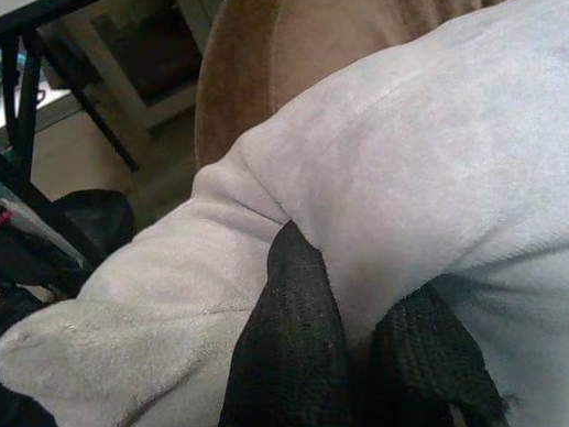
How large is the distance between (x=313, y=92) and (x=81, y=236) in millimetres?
885

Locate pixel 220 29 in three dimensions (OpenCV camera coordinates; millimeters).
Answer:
(-65, -187, 455)

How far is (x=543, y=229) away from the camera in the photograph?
6.6cm

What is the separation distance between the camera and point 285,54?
429 mm

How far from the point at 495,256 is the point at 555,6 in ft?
0.248

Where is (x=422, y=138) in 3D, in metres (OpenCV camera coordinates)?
(0.022, -0.012, 0.070)

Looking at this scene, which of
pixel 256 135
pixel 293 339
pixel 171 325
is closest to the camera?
pixel 293 339

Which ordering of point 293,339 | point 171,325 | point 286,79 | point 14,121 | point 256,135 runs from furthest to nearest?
point 14,121, point 286,79, point 256,135, point 171,325, point 293,339

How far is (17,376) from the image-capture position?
0.085m

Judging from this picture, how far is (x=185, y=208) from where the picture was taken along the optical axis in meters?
0.137

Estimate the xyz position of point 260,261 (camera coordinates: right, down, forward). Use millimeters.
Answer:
(-6, 12, 110)

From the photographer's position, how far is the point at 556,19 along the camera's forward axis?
0.319ft

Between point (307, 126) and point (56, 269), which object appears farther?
point (56, 269)

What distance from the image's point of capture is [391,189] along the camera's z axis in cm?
6.6

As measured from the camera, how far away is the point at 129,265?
109 mm

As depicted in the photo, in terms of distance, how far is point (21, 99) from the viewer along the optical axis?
0.848 metres

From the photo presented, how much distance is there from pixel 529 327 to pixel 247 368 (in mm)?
50

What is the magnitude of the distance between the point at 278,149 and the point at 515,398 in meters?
0.077

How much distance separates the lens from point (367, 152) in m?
0.074

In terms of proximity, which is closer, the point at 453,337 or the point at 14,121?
the point at 453,337

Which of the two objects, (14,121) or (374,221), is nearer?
(374,221)

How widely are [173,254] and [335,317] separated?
0.058 m

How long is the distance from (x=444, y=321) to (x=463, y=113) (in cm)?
3.3
